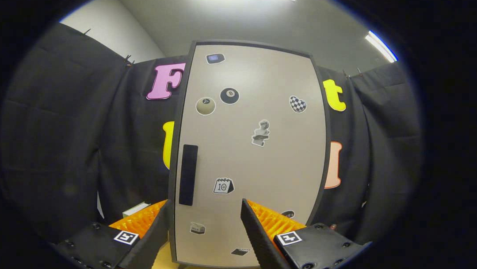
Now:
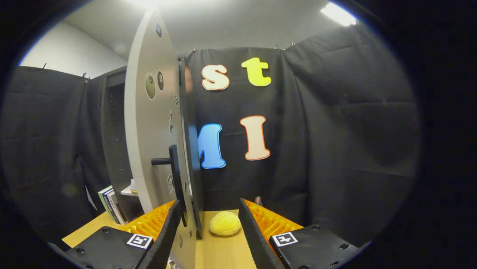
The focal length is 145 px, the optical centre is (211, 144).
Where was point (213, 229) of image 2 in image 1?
hidden
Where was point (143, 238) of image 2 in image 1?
on the gripper
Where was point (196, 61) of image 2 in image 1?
hidden
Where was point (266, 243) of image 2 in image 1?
on the gripper
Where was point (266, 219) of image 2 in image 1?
on the gripper
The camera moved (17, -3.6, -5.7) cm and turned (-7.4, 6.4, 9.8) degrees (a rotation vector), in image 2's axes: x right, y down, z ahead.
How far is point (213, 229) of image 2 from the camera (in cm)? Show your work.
Match in image 1: hidden, so can't triangulate
Estimated depth ≈ 62.4 cm
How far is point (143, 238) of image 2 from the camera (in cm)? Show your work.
Match in image 1: it moves with the camera, so can't triangulate
Estimated depth ≈ 6.8 cm
